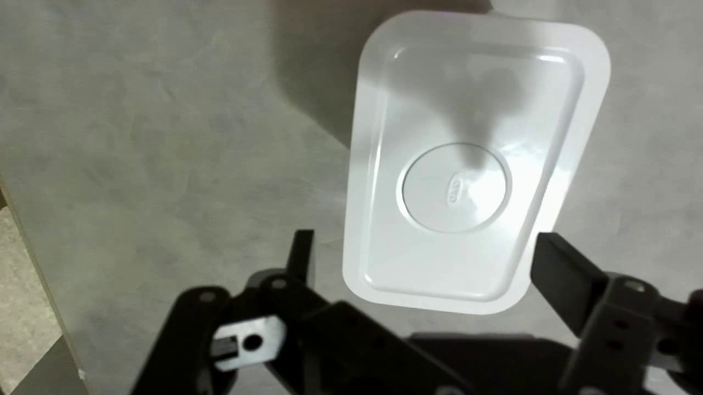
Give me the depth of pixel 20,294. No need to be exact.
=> 1.65m
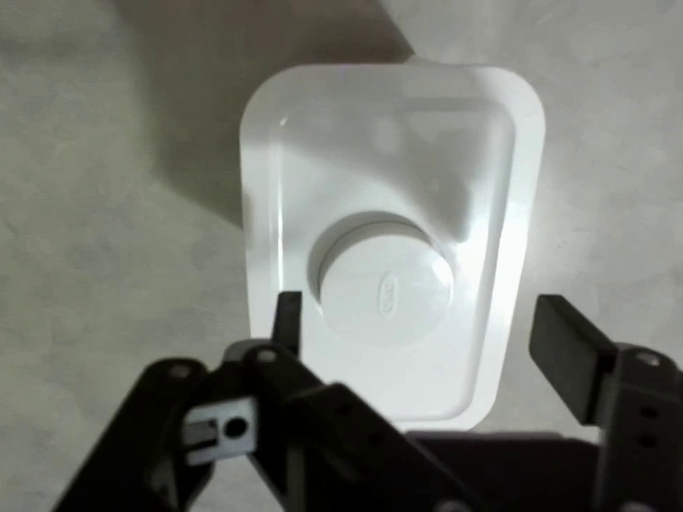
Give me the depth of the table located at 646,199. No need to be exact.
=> 0.37m
